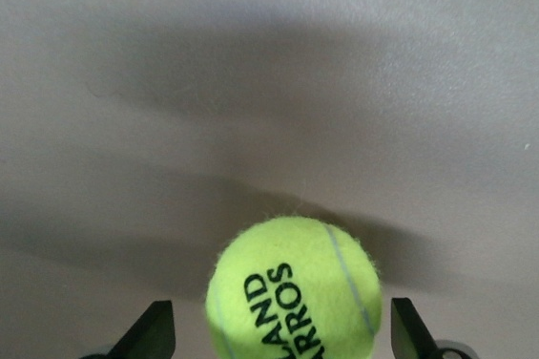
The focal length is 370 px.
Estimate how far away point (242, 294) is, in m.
0.119
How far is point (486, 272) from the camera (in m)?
0.172
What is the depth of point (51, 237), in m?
0.174
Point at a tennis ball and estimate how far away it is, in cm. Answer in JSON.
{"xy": [294, 308], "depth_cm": 11.4}
